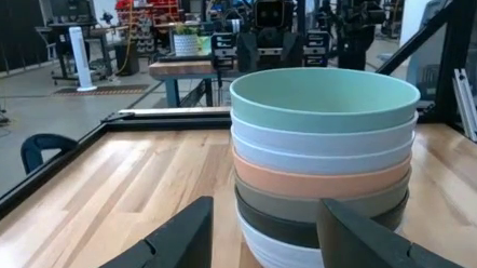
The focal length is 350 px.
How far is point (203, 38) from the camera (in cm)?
204.8
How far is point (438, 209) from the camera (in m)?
0.440
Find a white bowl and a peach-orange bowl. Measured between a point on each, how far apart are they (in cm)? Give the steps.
White bowl: at (305, 144), depth ≈ 23.2 cm
Peach-orange bowl: at (286, 184), depth ≈ 25.0 cm
Offset across the image ≈ 3.0 cm
Depth offset = 25.0 - 23.2 = 1.8 cm
Total distance = √(offset across the image² + depth offset²) = √(3.0² + 1.8²) = 3.5 cm
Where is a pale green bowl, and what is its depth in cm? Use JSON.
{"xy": [327, 101], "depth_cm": 35.0}
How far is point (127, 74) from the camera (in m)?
6.007
